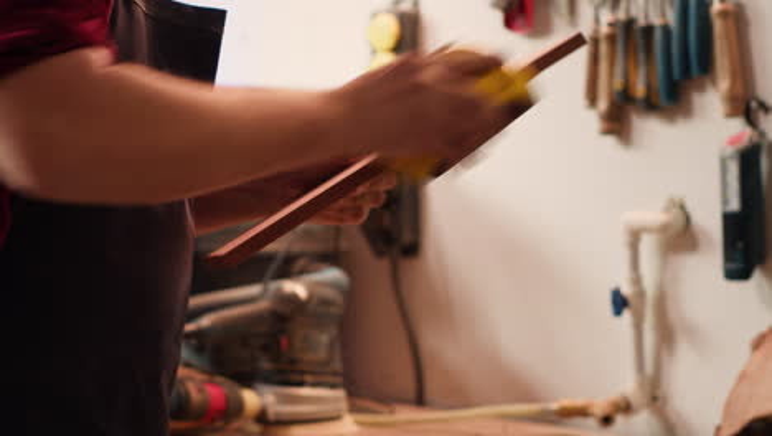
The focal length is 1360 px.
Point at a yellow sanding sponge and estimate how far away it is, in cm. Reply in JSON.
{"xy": [487, 86], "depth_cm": 103.2}
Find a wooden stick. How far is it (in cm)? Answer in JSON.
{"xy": [342, 185], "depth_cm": 116.7}
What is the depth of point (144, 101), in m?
0.902
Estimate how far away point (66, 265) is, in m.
1.107
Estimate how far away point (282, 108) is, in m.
0.939
